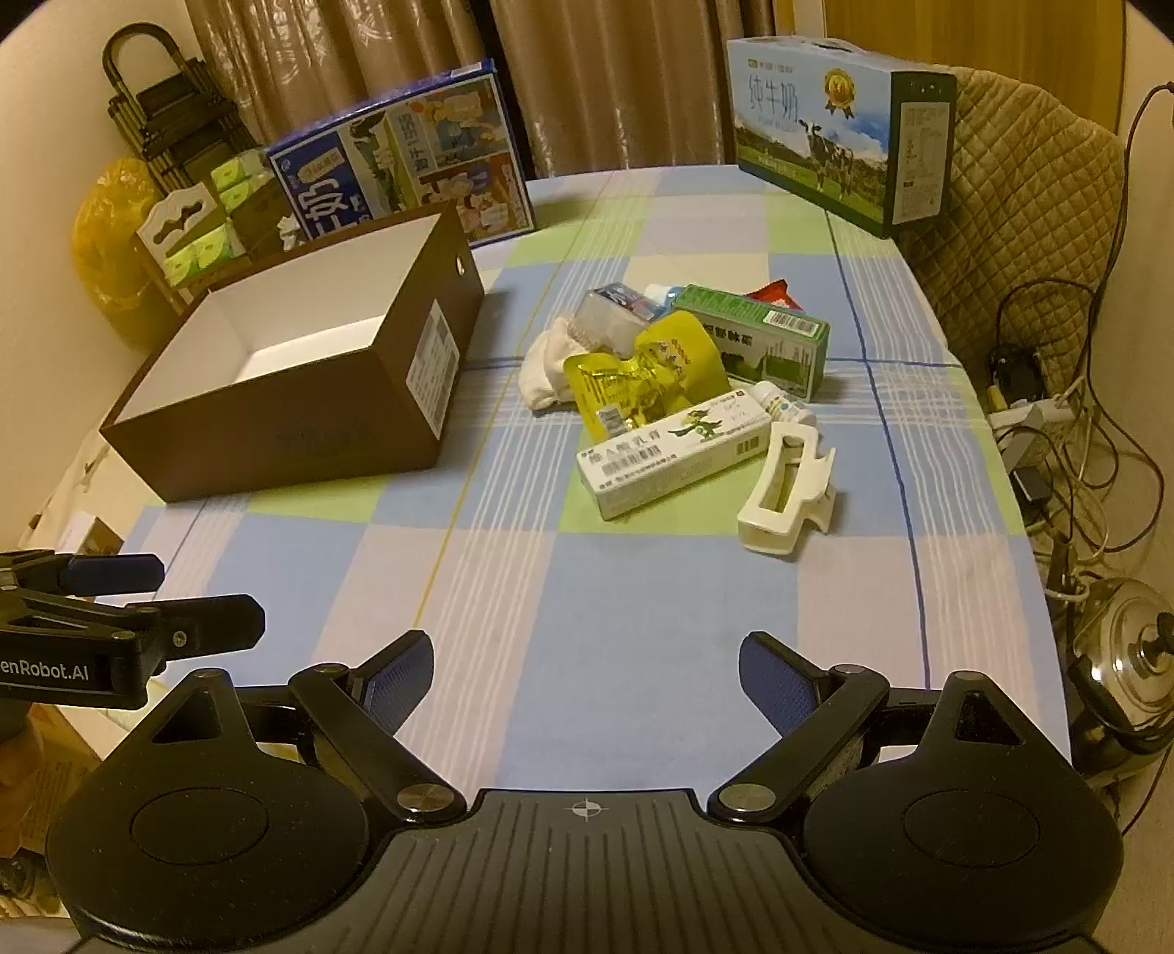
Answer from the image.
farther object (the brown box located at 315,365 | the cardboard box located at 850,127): the cardboard box
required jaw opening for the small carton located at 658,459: 1.8 inches
